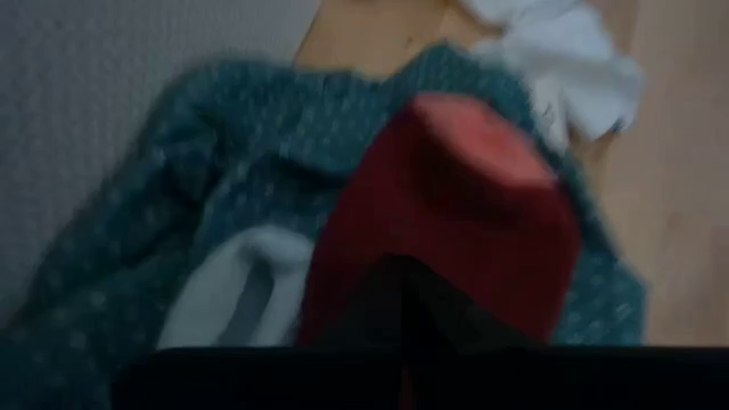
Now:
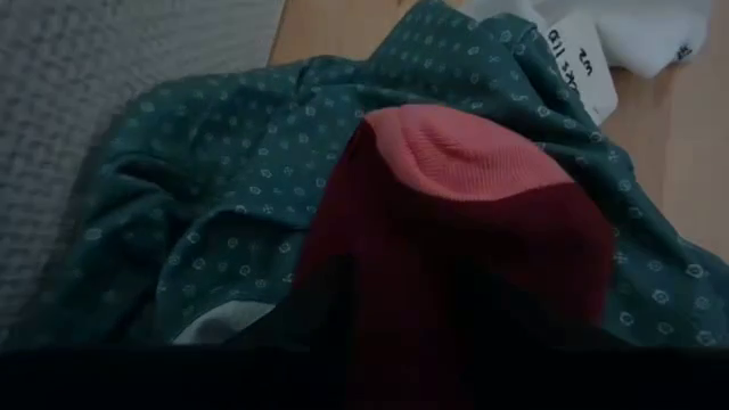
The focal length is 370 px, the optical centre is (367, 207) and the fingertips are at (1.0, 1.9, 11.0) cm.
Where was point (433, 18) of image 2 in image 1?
[447, 60]
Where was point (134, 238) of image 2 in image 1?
[183, 169]
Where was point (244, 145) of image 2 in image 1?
[275, 118]
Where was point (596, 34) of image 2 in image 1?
[560, 97]
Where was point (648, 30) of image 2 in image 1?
[596, 102]
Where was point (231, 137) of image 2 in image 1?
[267, 110]
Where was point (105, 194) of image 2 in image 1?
[175, 127]
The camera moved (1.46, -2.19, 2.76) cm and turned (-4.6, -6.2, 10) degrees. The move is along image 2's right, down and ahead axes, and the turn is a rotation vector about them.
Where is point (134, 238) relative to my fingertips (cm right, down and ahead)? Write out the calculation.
Match in image 1: (183, 169)
Lens distortion: small
With the camera's turn undone = (183, 169) rotated by (4.6, 6.2, -10) degrees = (223, 169)
Shift in x = 223 - 134 = 89 px
Pixels from centre = 223 - 367 = -144 px
Depth = (focal length * move right - pixels from centre * move ahead) / shift = (370 * 1.46 - (-144) * 2.76) / 89 = (540.2 - (-397.44)) / 89 = 937.64 / 89 = 10.5 cm
Right of the camera = (x - centre x) * depth / focal length = (134 - 367) * 10.5 / 370 = -6.6 cm
Down from the camera = (y - centre y) * depth / focal length = (238 - 207) * 10.5 / 370 = 0.9 cm
Offset = (right, down, depth) - fingertips = (-6.6, 0.9, 10.5) - (1.0, 1.9, 11.0) = (-7.6, -1.0, -0.5) cm
Between the fingers? no
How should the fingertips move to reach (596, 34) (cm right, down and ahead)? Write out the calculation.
Match in image 1: (560, 97)
Lens distortion: small
With the camera's turn undone = (560, 97) rotated by (4.6, 6.2, -10) degrees = (594, 16)
Shift in y = 16 - 34 = -18 px
Pixels from centre = 16 - 207 = -191 px
Depth = (focal length * move down - pixels from centre * move ahead) / shift = (370 * (-2.19) - (-191) * 2.76) / (-18) = (-810.3 - (-527.16)) / (-18) = -283.14 / (-18) = 15.7 cm
Right of the camera ≈ 9.8 cm
Down from the camera ≈ -7.5 cm
Offset = (right, down, depth) - fingertips = (9.8, -7.5, 15.7) - (1.0, 1.9, 11.0) = (8.8, -9.4, 4.7) cm
Between the fingers? no
